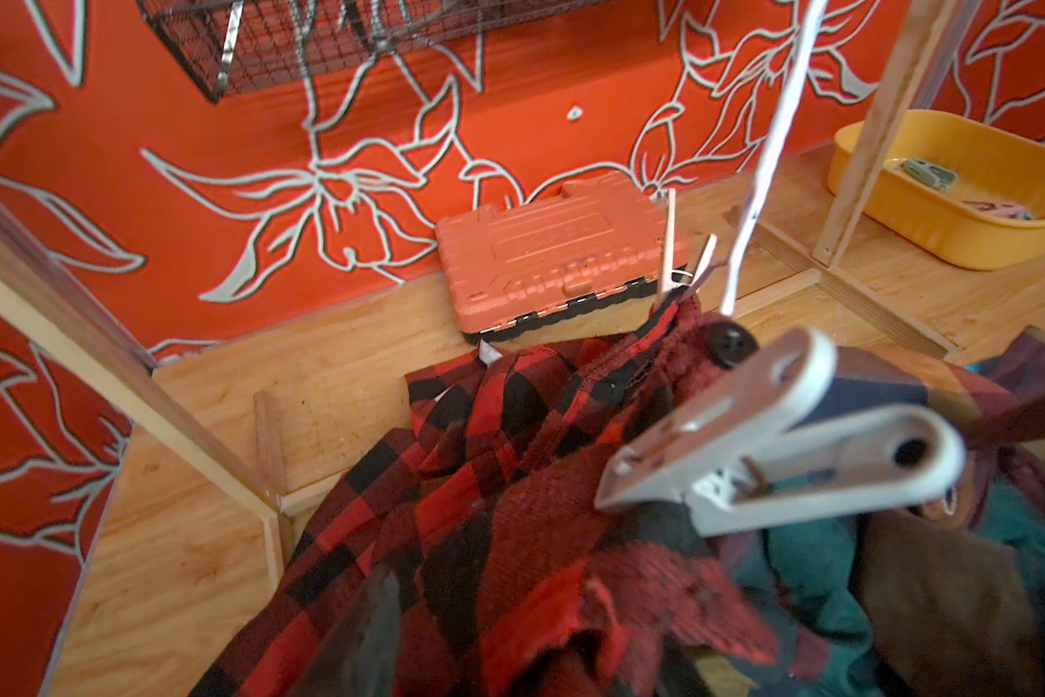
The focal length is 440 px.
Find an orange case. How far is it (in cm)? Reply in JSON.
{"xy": [549, 259], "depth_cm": 48.5}
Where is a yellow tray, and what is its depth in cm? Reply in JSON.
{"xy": [1007, 168], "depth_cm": 51.6}
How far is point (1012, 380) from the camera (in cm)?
26.1
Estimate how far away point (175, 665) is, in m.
0.321
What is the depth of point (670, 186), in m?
0.671
